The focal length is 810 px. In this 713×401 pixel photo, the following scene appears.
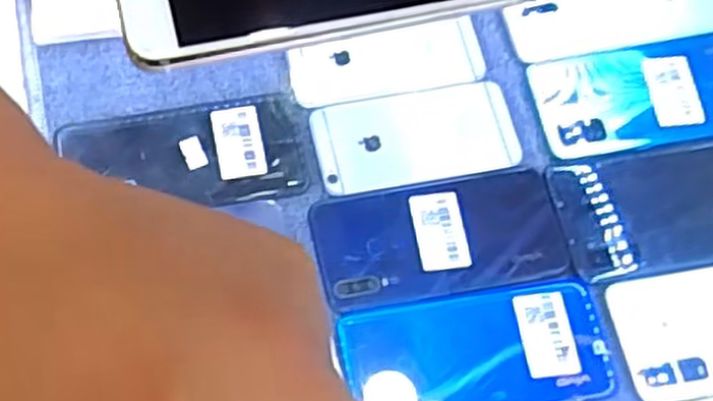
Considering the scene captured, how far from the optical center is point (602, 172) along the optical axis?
0.57 m

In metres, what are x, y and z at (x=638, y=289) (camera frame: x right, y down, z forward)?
(0.172, 0.056, 0.550)

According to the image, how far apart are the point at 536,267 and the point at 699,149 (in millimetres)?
146

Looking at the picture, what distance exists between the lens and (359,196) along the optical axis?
0.54 meters

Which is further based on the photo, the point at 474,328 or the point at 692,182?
the point at 692,182

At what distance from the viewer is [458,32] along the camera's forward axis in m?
0.58

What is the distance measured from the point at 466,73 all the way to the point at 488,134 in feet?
0.15

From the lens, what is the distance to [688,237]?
0.57 m

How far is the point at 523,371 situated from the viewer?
520mm

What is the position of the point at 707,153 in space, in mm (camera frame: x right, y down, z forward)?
(228, -31, 593)

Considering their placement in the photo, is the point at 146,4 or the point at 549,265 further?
the point at 549,265

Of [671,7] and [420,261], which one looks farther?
[671,7]

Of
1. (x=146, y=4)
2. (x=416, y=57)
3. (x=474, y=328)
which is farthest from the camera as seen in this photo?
(x=416, y=57)

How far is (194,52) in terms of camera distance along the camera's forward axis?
0.25m

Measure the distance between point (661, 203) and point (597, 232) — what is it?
0.05 m

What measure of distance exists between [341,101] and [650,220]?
21.4cm

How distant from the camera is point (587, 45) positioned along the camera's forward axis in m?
0.60

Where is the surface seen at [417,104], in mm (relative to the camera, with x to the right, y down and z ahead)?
(39, -66, 572)

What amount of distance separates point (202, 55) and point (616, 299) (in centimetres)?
37.7

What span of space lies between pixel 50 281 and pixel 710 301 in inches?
19.37

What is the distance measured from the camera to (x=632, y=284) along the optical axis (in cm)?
55.1

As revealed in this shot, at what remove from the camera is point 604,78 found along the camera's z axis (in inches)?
23.41

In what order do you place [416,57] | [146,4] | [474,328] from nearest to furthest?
[146,4], [474,328], [416,57]
